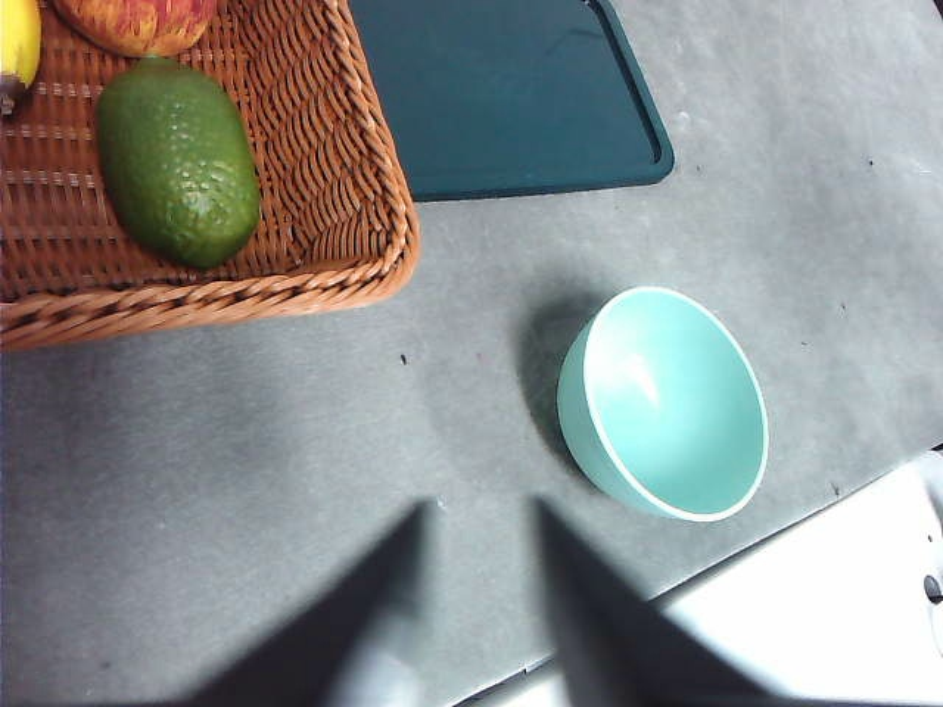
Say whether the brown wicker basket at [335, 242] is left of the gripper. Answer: yep
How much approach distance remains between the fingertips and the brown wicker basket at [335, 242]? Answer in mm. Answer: 188 mm
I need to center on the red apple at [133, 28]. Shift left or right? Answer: left
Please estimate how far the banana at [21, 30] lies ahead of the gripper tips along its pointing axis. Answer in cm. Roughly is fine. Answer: 16 cm
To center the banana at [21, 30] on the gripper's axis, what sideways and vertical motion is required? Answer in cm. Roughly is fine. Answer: 17 cm left, then 10 cm up
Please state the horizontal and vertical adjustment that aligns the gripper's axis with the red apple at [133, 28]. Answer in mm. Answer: 141 mm left, then 99 mm up
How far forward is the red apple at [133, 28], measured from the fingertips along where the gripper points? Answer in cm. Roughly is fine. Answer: 19 cm
